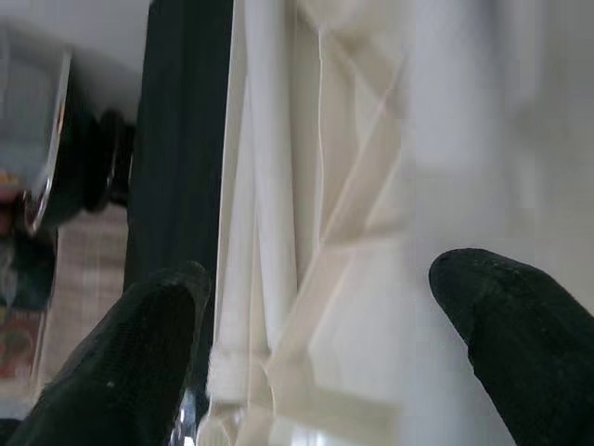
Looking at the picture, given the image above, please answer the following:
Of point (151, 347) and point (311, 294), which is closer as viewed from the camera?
point (151, 347)

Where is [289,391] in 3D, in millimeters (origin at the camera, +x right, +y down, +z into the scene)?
(-8, 128, 285)

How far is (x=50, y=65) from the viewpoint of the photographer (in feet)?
2.69

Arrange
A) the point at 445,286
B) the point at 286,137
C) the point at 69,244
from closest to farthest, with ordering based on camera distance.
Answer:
1. the point at 445,286
2. the point at 286,137
3. the point at 69,244

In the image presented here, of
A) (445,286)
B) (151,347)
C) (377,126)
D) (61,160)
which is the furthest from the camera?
(61,160)

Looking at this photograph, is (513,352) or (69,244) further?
(69,244)

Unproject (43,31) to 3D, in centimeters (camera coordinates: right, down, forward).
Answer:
(-54.5, -40.5, 79.7)

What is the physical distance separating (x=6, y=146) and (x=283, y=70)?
726 mm

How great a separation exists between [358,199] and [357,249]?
3.5 cm

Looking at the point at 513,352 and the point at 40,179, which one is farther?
the point at 40,179

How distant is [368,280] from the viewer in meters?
0.27

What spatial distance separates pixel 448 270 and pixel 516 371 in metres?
0.03

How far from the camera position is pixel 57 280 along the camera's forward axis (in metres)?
1.01

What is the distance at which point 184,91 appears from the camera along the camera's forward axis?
20.76 inches

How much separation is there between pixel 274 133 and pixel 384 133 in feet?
0.33

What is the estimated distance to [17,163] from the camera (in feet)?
2.55

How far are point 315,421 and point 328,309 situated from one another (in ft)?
0.26

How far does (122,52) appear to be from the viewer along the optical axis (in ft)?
2.78

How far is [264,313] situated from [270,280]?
29 mm

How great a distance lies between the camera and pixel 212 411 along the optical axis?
31.8 centimetres

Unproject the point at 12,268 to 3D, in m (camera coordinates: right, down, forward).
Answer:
(-0.740, 0.122, 0.965)

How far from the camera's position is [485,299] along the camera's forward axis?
7.8 cm

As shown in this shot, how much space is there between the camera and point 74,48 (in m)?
0.83
